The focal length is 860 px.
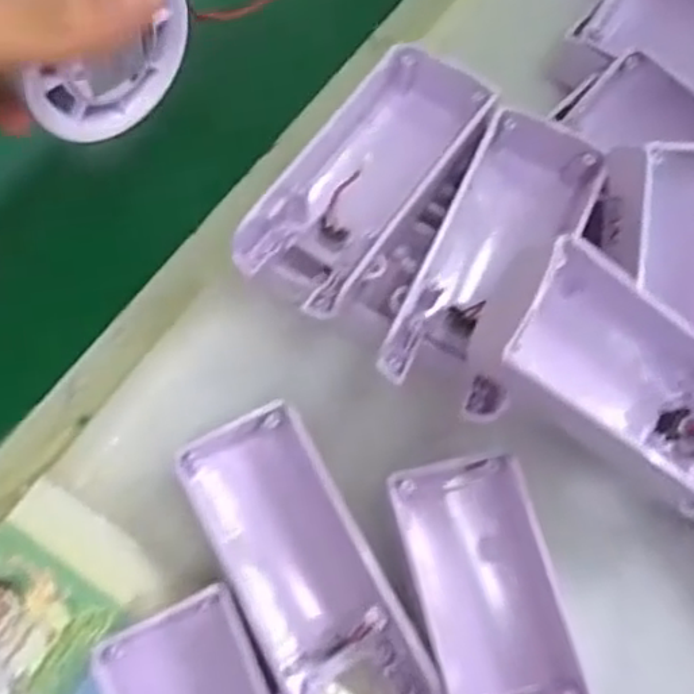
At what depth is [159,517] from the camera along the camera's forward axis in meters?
0.31

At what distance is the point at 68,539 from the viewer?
29.7cm

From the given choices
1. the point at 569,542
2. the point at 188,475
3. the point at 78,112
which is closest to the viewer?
the point at 78,112

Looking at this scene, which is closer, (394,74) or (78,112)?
(78,112)

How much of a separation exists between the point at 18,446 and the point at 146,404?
1.97 inches

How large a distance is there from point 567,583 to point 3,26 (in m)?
0.25

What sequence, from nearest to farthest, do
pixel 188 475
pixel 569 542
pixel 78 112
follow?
pixel 78 112, pixel 188 475, pixel 569 542

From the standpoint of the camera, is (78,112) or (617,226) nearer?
(78,112)

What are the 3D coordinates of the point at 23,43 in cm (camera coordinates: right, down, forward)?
(-7.9, -7.4, 19.7)

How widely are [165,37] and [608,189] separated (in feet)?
0.53

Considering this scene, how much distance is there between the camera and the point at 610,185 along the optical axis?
309 mm

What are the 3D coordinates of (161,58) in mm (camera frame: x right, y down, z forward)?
(-59, -91, 262)

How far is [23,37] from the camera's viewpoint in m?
0.20

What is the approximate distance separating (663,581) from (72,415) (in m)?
0.22

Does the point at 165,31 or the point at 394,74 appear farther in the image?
the point at 394,74

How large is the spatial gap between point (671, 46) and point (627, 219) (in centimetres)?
11.7

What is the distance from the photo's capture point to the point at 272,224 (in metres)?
0.30

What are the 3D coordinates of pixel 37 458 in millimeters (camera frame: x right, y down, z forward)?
(-114, 41, 315)

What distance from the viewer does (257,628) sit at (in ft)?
0.90

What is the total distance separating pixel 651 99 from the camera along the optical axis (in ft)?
1.10

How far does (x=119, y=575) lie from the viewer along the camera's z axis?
0.972 ft

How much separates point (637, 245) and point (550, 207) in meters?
0.05

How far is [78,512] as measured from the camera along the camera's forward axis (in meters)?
0.30
